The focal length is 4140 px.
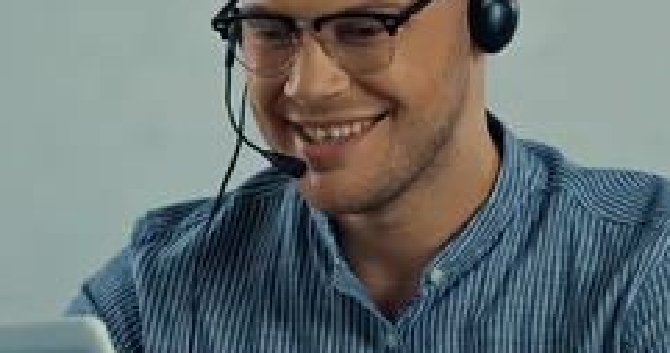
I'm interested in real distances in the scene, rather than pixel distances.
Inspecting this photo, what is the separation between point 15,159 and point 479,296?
1766 millimetres

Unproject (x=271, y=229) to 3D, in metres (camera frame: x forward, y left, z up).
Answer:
(3.23, 0.05, -0.04)

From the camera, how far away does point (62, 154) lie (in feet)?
15.6

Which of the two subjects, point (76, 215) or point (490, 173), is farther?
point (76, 215)

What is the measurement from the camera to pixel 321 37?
2909 millimetres

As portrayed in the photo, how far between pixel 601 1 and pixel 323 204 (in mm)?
1761

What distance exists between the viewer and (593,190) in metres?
3.16

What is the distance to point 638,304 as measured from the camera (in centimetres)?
292

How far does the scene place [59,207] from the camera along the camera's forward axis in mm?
4758

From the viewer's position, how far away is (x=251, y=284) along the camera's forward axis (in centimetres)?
318

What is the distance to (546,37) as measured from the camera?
4687 mm

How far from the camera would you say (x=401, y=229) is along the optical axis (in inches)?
121

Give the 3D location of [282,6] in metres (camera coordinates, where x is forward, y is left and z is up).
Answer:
(2.89, 0.04, 0.12)

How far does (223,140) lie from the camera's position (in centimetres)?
472

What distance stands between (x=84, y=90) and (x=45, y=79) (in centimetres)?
5

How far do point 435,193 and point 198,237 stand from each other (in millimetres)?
251

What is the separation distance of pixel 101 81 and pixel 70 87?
1.4 inches

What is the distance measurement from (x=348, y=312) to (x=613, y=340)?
0.24 meters

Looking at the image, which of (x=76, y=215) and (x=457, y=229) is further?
(x=76, y=215)

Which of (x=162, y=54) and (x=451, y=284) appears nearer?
(x=451, y=284)

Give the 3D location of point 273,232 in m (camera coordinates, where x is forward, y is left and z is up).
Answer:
(3.22, 0.05, -0.04)
